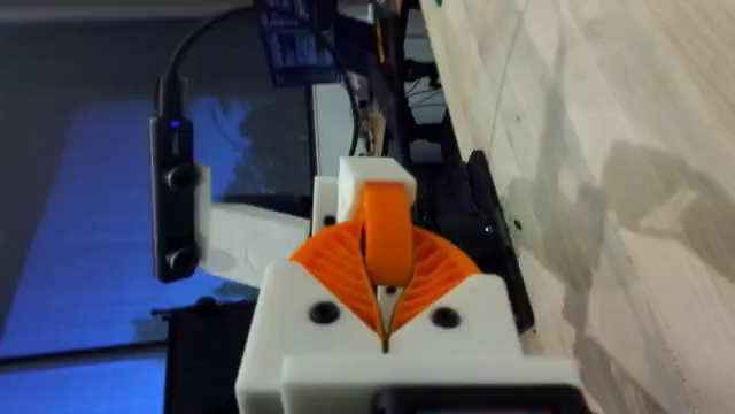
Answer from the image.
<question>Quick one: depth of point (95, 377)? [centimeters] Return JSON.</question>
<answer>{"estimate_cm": 218.3}</answer>
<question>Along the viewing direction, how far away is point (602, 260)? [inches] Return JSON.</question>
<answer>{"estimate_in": 11.2}</answer>
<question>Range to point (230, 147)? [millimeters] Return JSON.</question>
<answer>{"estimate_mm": 2856}</answer>
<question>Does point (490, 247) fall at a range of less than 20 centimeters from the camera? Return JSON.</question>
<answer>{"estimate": false}</answer>
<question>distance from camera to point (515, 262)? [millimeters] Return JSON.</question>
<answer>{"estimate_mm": 412}</answer>
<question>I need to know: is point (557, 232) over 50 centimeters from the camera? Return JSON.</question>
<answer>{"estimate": false}</answer>
